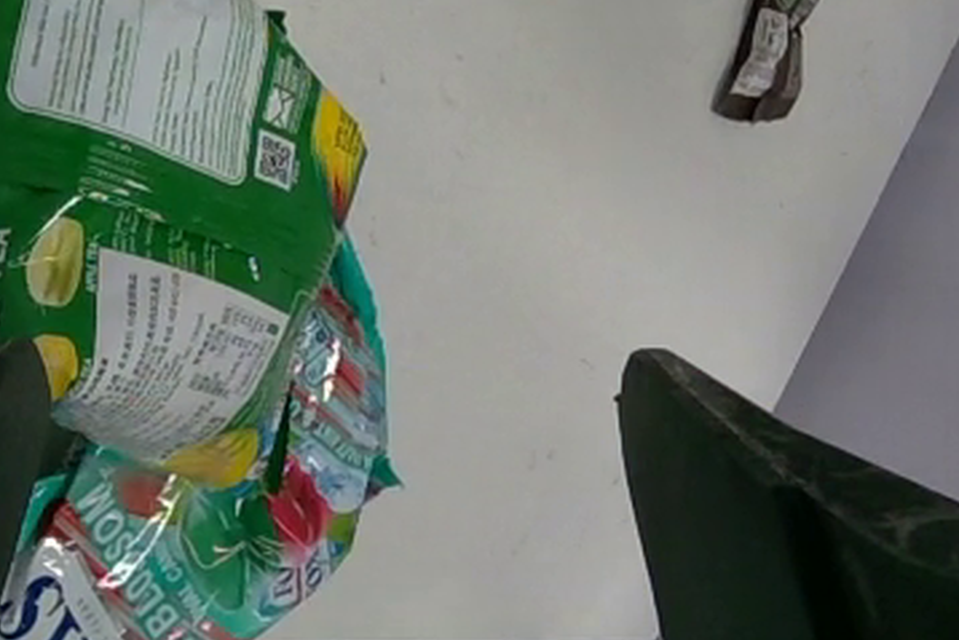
Q: fingers to the green pouch at <68, 228> how far
Report lengths in millimeters. Digits only.
A: 76
